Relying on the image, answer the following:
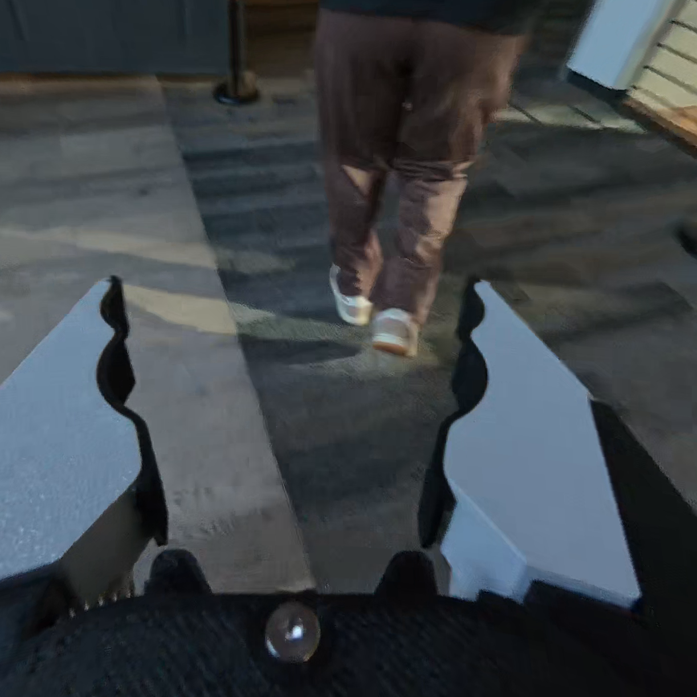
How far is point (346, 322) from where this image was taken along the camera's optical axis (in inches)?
58.45

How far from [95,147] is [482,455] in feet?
7.604

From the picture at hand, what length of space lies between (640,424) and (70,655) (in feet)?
5.312

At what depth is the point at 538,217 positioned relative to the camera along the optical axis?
199.4cm

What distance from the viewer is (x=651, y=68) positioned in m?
2.666

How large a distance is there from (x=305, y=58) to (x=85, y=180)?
5.711 feet

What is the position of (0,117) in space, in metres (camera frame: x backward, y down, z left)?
(-1.900, -1.106, 1.660)

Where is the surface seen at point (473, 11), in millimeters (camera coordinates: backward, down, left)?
(-747, -561, -200)

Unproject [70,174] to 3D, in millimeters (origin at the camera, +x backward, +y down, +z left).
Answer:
(-1726, -735, 1168)

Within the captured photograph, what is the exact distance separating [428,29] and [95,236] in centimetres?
131.1

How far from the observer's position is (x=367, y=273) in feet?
4.562

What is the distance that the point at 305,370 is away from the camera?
4.415 ft

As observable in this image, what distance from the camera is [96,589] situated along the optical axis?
65 millimetres

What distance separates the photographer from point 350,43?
0.844 meters

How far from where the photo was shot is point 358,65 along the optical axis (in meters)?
0.870

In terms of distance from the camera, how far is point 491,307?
0.117 m
